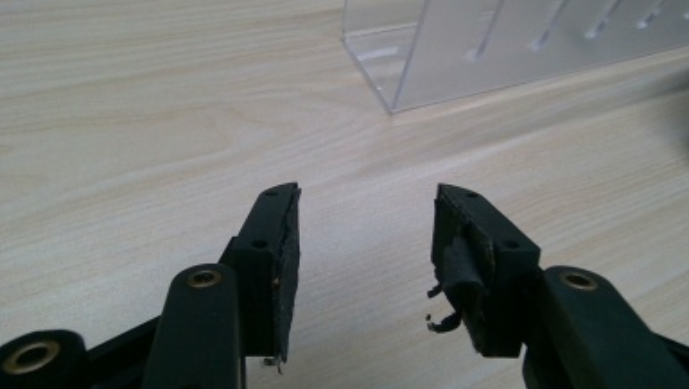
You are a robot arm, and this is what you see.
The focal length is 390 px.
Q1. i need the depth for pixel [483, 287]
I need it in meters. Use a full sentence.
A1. The distance between the lens and pixel [483, 287] is 0.078 m.

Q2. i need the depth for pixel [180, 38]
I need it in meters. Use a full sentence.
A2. The distance between the lens and pixel [180, 38] is 0.208 m.

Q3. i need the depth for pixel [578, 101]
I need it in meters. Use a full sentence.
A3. The distance between the lens and pixel [578, 101] is 0.221 m.

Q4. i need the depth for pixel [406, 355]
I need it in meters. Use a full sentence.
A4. The distance between the lens and pixel [406, 355] is 0.133 m.

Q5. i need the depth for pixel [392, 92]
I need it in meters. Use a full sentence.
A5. The distance between the lens and pixel [392, 92] is 0.202 m.

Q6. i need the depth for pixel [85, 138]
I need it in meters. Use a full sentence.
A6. The distance between the lens and pixel [85, 138] is 0.165 m.

